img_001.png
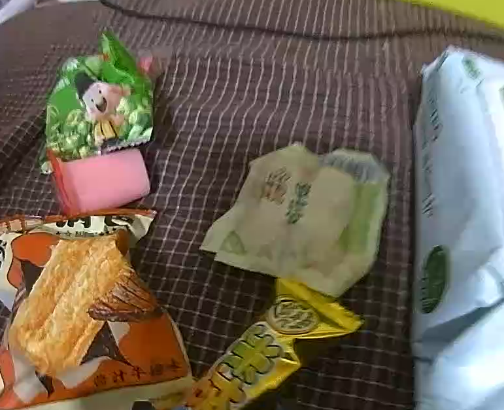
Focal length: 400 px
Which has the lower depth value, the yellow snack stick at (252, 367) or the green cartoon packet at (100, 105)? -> the yellow snack stick
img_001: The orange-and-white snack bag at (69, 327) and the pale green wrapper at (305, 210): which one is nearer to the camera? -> the orange-and-white snack bag
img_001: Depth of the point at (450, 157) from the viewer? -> around 5.5 inches
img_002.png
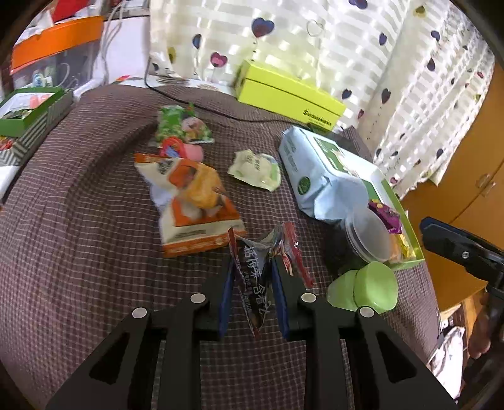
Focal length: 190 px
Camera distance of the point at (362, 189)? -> around 9.0 inches
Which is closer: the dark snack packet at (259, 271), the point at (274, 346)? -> the dark snack packet at (259, 271)
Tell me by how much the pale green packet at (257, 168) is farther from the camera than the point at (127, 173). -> around 2.0 inches
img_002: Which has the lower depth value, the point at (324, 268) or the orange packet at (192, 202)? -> the orange packet at (192, 202)
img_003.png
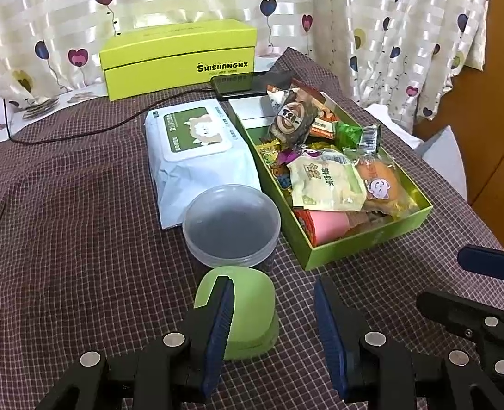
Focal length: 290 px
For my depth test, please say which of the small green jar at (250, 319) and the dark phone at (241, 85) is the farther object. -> the dark phone
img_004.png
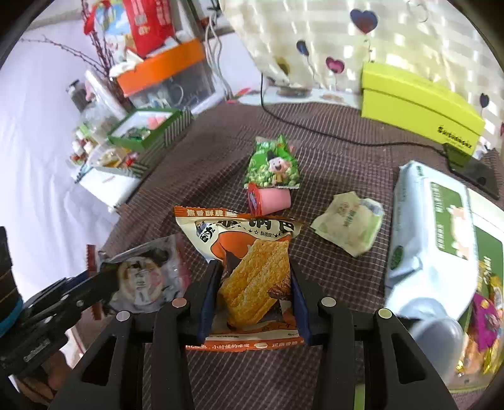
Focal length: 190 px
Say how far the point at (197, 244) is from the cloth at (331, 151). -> around 9.1 inches
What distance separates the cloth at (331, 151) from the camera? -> around 10.1 inches
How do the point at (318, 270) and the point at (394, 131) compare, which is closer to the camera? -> the point at (318, 270)
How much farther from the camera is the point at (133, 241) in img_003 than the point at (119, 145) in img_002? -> 2.6 inches
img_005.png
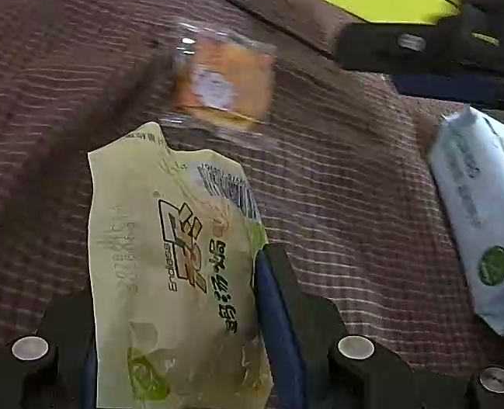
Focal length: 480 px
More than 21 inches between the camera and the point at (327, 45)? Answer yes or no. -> no
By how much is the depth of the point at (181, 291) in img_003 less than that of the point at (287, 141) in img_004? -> 2.4 inches
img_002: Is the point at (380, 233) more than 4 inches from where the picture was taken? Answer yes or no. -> yes
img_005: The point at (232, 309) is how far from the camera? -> around 4.2 inches
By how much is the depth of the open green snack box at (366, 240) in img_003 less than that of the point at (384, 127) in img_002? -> 11.1 inches
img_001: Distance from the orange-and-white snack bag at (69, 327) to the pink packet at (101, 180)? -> around 2.9 inches
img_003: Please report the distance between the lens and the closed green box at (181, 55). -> around 16.9 inches
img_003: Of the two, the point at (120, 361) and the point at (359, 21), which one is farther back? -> the point at (359, 21)
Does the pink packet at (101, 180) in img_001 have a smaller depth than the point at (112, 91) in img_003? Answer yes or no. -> yes
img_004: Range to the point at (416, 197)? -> around 5.3 inches
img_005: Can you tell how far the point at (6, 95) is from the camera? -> around 7.5 inches
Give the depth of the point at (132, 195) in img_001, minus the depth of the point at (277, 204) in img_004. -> -1.1 inches
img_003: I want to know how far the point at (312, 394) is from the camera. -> around 6.6 inches
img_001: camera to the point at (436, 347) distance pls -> around 4.5 inches
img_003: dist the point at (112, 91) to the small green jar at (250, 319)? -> around 17.8 inches
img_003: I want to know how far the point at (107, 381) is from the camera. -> around 2.5 inches
